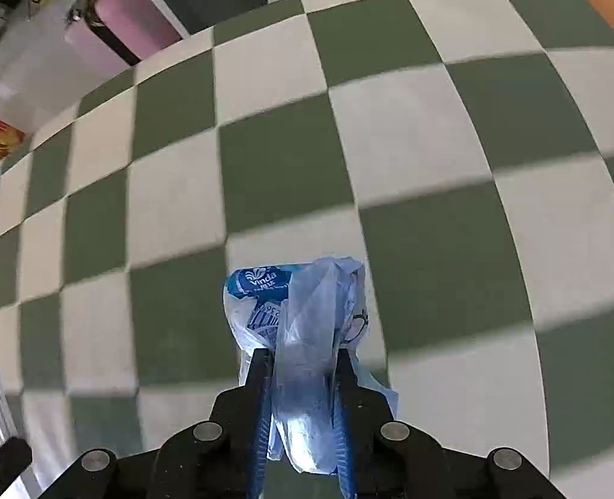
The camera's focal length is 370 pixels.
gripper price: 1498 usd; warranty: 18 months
Q: How far into the scene is the table at (x=422, y=128), counting from the camera? Answer in centimetres. Roughly is fine.
A: 19 centimetres
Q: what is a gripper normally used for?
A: it's used for grabbing, holding and moving objects.
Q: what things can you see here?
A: gripper, blue plastic wrapper, checked cloth, pink case-like object
Q: How far away from the viewer does the surface at (x=14, y=329) sit? Answer in centimetres. Roughly is fine.
A: 23 centimetres
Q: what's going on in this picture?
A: a black gripper is holding a crumpled blue plastic wrapper over a green and white checked surface.
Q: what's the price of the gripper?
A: 1498 usd
Q: Quick one: depth of the crumpled blue plastic tissue wrapper at (x=303, y=314)? Answer in centimetres. Roughly is fine.
A: 11 centimetres
